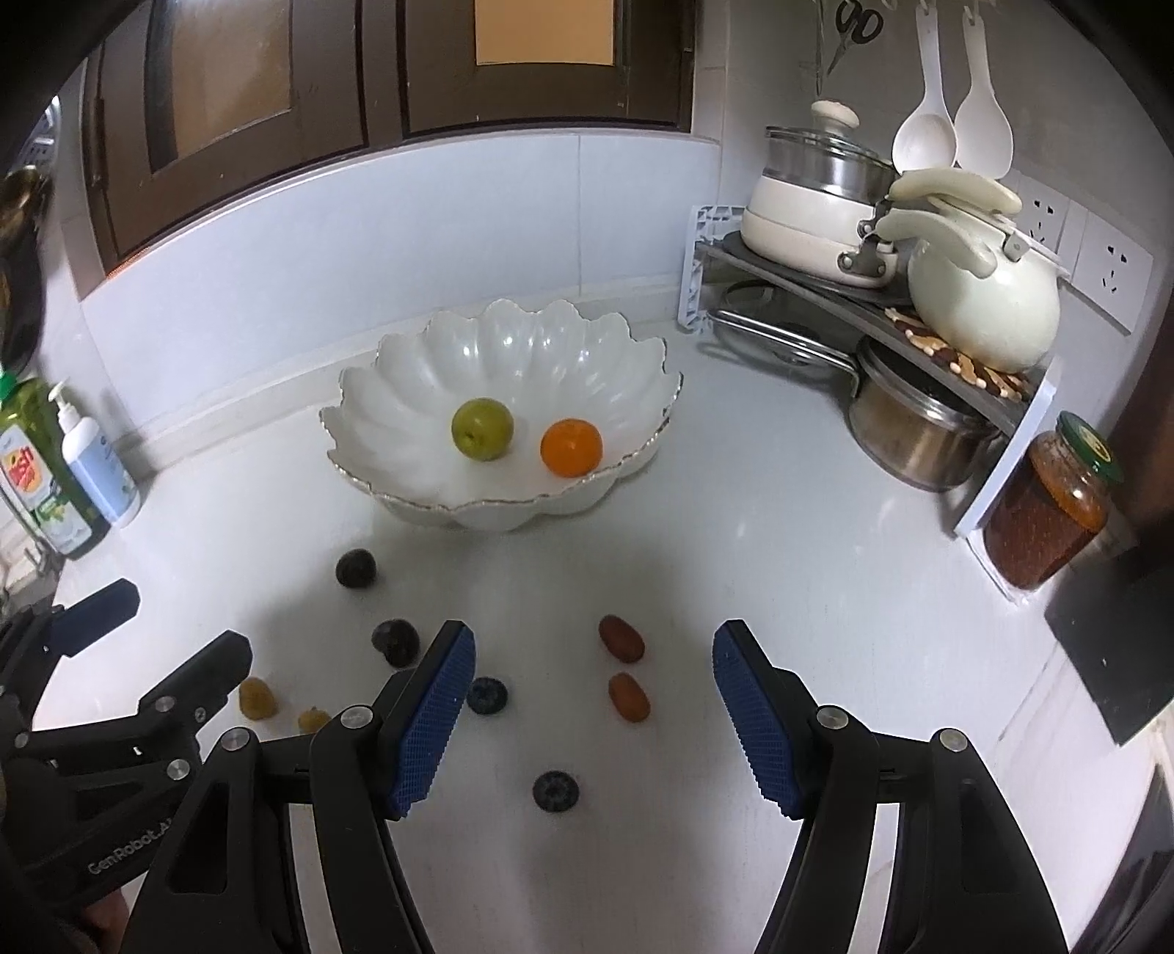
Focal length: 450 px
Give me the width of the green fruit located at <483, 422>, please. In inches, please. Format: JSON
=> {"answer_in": 1.9}
